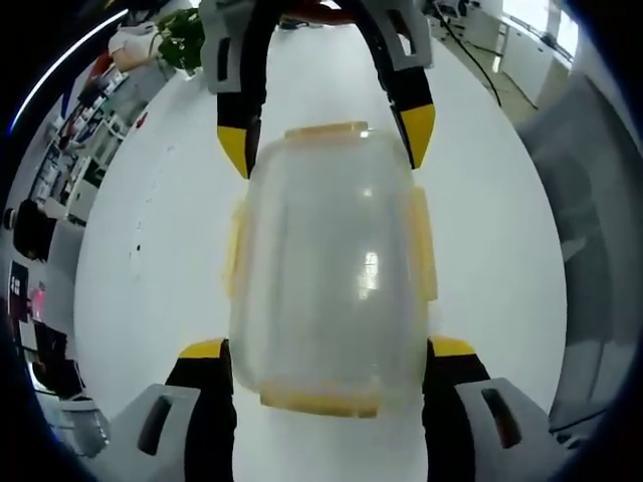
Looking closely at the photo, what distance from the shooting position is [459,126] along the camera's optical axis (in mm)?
204

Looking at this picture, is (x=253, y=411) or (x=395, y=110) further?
(x=253, y=411)

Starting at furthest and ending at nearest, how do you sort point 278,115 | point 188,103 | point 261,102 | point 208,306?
point 188,103, point 278,115, point 208,306, point 261,102

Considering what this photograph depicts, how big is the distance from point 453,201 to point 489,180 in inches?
2.44

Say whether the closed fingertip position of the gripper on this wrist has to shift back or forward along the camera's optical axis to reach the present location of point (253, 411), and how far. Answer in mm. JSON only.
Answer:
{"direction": "forward", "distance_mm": 24}

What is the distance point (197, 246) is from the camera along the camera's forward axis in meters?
0.216

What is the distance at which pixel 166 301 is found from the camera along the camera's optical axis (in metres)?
0.203

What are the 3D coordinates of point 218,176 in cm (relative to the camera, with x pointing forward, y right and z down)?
(24.4, -14.3, -8.6)

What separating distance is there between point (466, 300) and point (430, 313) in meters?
0.036

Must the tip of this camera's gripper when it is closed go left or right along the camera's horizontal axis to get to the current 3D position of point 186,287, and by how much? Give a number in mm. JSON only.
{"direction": "left", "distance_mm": 160}

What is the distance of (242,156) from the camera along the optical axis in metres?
0.123

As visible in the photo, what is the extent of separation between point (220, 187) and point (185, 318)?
0.539 feet

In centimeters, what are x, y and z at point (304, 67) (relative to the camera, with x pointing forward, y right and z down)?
(30.7, -4.3, -33.3)

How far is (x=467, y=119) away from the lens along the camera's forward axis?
0.672 feet

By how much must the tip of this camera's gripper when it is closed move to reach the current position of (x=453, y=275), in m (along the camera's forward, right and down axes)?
(0.034, 0.110, -0.021)

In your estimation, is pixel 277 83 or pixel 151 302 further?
pixel 277 83

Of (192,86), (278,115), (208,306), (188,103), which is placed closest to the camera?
(208,306)

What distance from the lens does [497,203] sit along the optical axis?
167 mm

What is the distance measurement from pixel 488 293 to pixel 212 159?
369mm

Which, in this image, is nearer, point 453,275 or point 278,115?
point 453,275

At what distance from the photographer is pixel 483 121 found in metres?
0.200

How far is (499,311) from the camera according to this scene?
138 mm

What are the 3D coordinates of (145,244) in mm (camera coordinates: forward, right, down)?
(242, -284, 4)

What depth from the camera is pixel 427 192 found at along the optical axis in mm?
186

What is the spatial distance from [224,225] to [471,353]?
242 mm

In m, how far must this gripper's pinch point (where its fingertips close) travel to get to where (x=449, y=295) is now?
0.109

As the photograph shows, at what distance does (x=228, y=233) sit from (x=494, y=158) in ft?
1.054
